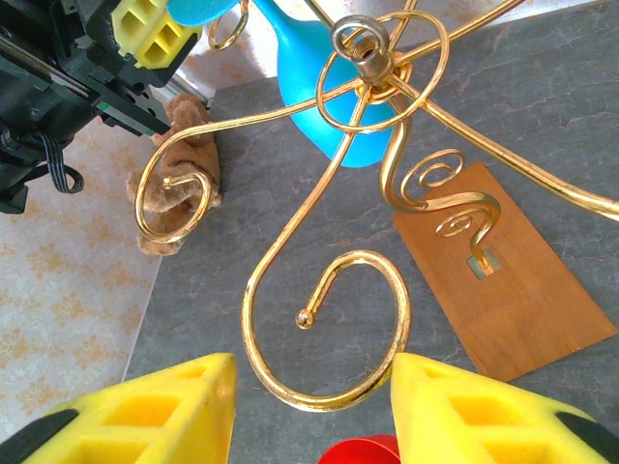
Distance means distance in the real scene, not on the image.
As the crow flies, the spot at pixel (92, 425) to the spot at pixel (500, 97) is 51.8 cm.
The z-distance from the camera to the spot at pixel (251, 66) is 69.5 cm.
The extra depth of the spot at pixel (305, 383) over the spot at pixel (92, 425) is 41.4 cm.
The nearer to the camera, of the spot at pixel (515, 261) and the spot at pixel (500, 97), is the spot at pixel (515, 261).
